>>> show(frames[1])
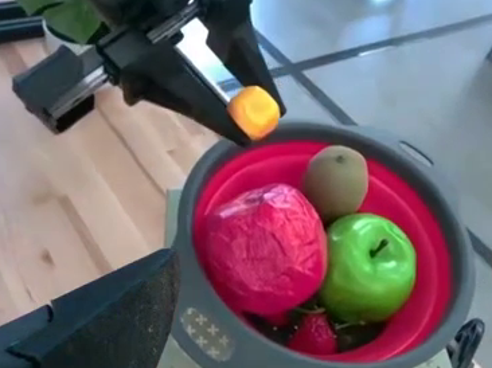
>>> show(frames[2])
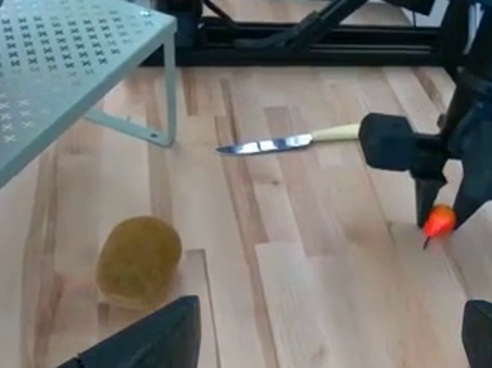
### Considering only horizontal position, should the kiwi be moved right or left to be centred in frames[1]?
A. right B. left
B.

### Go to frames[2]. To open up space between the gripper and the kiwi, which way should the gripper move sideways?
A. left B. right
B.

